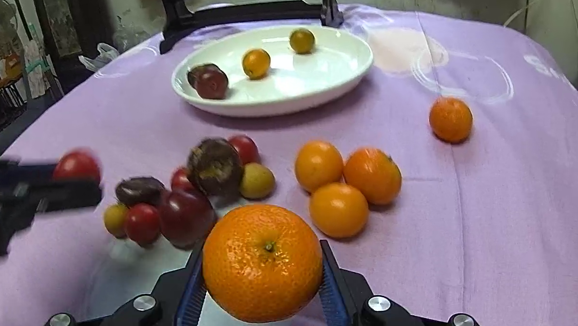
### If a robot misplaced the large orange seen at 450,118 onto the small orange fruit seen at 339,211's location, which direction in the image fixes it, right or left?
Right

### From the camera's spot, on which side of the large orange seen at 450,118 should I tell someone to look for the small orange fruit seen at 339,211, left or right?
Left

